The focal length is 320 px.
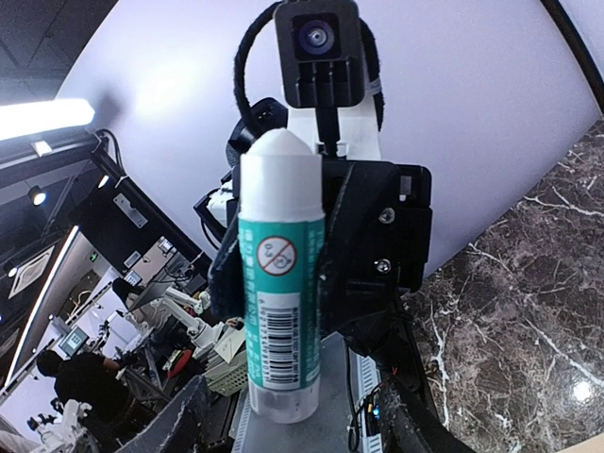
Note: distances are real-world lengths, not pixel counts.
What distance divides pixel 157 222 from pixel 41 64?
9.885 ft

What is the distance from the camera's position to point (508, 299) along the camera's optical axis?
1.412 ft

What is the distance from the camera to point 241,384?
2.783 ft

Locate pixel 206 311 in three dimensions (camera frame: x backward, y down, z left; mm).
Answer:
(-1282, 352, 362)

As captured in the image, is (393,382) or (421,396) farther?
(421,396)

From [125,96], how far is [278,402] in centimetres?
72.2

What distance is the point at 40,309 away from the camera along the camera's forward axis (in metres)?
3.57

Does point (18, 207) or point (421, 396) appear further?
point (18, 207)

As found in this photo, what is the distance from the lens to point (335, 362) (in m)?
0.66

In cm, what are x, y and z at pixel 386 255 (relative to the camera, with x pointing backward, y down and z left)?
(-13.6, 1.2, -4.0)

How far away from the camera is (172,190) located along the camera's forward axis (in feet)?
2.22

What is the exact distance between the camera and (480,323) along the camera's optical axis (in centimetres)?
44.4

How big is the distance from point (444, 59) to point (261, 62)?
36.3cm

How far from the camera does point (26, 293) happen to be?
136.85 inches

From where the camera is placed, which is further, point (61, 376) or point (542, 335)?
point (61, 376)

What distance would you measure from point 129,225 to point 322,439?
69.8 cm

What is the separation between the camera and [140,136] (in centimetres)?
64.0

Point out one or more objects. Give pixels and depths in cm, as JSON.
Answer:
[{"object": "upright glue stick", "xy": [280, 282], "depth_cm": 7.9}]
